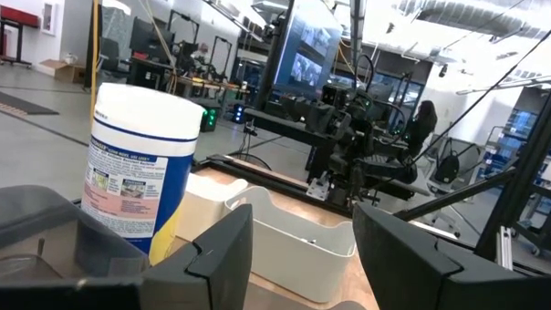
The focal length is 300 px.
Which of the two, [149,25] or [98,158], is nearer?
[98,158]

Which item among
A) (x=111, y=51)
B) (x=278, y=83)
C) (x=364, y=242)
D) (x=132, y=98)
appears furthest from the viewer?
(x=111, y=51)

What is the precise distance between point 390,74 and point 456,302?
554.5 centimetres

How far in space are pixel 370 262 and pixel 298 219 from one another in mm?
434

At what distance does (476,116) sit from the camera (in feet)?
15.473

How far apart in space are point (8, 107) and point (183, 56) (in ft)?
7.016

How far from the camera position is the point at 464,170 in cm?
424.0

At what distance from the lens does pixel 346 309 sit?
0.969ft

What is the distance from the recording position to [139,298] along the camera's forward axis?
0.115 ft

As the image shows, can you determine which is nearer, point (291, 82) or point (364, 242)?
point (364, 242)

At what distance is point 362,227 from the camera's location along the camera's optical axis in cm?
9.7

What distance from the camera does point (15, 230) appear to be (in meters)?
0.328

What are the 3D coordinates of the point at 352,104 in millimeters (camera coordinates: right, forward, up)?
(179, 689, 117)

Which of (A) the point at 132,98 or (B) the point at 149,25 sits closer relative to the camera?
(A) the point at 132,98

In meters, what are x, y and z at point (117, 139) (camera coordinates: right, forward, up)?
(-0.152, 0.283, 0.015)

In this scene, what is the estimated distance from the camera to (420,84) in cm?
500.7

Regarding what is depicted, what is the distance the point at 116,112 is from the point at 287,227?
0.342m

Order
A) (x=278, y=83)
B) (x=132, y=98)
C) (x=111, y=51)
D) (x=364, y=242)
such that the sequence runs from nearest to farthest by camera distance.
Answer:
(x=364, y=242)
(x=132, y=98)
(x=278, y=83)
(x=111, y=51)

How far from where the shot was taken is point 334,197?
77.1cm

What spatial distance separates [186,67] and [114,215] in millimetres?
4373

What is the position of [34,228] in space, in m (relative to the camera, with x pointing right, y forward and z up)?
(-0.281, 0.337, -0.086)

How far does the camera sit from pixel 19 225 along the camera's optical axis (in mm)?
330

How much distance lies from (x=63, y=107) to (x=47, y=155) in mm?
1703
